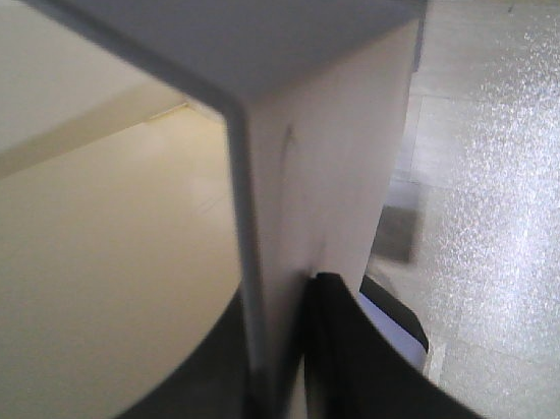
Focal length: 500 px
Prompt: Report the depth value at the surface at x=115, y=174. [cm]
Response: 43.1

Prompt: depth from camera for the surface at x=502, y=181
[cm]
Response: 69.4

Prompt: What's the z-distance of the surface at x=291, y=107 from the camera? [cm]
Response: 8.1

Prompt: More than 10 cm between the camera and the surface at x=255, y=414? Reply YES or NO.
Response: NO.

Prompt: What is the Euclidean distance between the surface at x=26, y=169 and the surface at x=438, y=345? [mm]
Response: 622

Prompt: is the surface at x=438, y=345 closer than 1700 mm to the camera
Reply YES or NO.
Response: YES.

